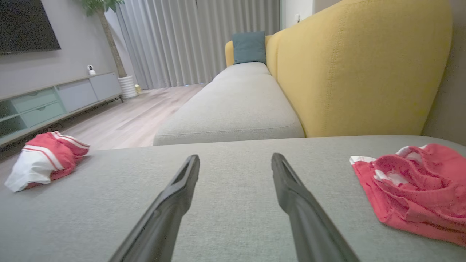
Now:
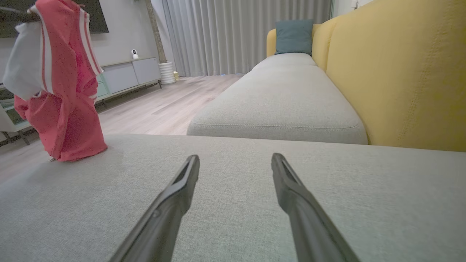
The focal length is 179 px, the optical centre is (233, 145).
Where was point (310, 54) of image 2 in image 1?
[265, 63]
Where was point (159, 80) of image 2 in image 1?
[120, 95]
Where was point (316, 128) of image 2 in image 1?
[263, 129]
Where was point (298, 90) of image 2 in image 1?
[249, 98]
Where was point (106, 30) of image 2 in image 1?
[57, 47]
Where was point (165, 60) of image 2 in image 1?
[125, 74]
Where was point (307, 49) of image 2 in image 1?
[262, 58]
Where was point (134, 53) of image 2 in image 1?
[91, 69]
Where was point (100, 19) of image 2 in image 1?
[50, 36]
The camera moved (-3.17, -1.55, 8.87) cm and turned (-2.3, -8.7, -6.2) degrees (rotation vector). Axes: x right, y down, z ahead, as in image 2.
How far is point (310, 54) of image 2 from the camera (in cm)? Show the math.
In image 1: (265, 63)
Lens distortion: small
Corrected for the turn = (265, 63) rotated by (2.3, 8.7, 6.2) degrees = (305, 56)
Parallax in x = 305 − 310 = -5 px, too small to triangulate
Depth ≈ 227.3 cm
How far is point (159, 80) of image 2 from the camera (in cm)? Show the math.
In image 1: (120, 95)
Lens distortion: small
Corrected for the turn = (120, 95) rotated by (2.3, 8.7, 6.2) degrees = (160, 81)
Parallax in x = 160 − 159 = 1 px, too small to triangulate
Depth ≈ 307.9 cm
